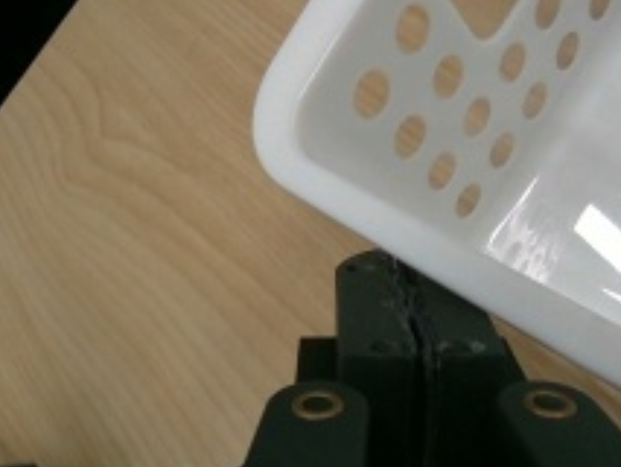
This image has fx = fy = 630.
Work out how far point (21, 170) is from the camera's viewpoint. I need it in cm. Use a full sentence.

In camera coordinates, point (21, 170) has a depth of 29.9 centimetres.

Work out how far point (432, 243) is from the camera's viewpoint. I need it in cm. Use a full sentence.

In camera coordinates, point (432, 243) has a depth of 8.5 centimetres.

Work out how far point (170, 100) is from the camera's viewpoint. I need it in cm. Use a full sentence.

In camera coordinates, point (170, 100) has a depth of 25.3 centimetres.

Work out how far point (260, 56) is from the camera's viewpoint. I need it in cm. Use a full sentence.

In camera coordinates, point (260, 56) has a depth of 23.3 centimetres.

Work out how far point (397, 410) is from the camera's viewpoint. I need it in cm. Use a full sentence.

In camera coordinates, point (397, 410) has a depth of 7.8 centimetres.

Work out how far point (68, 436) is from the camera's viewpoint. I need it in cm. Use a full sentence.

In camera coordinates, point (68, 436) has a depth of 21.9 centimetres.

